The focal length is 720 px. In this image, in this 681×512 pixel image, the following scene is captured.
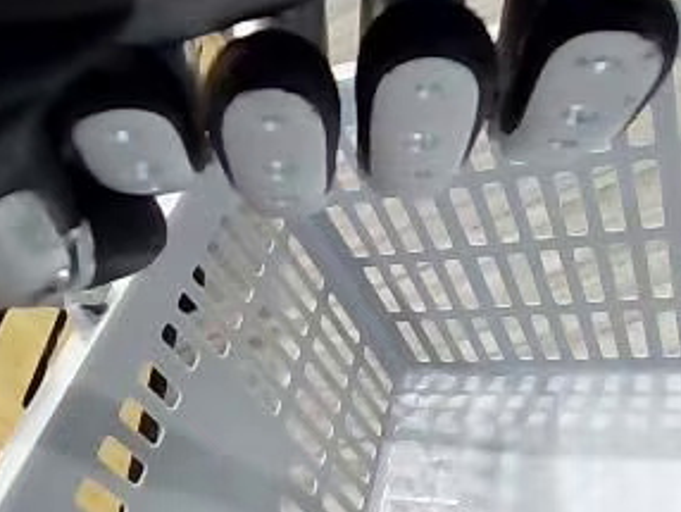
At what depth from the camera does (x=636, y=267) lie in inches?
12.59

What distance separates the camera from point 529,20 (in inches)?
3.14

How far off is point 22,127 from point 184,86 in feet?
0.063

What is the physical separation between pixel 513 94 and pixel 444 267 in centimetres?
26.4

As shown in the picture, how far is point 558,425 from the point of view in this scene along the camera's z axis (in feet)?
1.181

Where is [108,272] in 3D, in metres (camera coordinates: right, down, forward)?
(-0.033, 0.002, 0.101)

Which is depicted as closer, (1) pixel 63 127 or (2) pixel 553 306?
(1) pixel 63 127

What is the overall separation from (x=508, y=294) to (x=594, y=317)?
0.040m

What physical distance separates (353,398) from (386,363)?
4.0 cm

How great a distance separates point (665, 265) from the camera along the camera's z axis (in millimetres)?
314

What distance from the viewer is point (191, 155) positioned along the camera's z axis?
86 millimetres

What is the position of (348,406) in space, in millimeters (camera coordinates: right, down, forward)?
(3, 75, 369)

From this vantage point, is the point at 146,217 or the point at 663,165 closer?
the point at 146,217

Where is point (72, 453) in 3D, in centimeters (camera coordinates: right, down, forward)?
(-8.3, 6.1, 21.9)

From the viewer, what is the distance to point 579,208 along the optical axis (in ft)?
0.995

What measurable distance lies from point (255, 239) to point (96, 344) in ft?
0.324

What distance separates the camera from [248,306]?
304 mm

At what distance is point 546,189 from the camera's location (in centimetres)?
30.1

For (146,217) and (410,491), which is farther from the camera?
(410,491)

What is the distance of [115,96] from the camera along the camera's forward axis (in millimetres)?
77

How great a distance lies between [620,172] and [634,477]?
14.1 centimetres
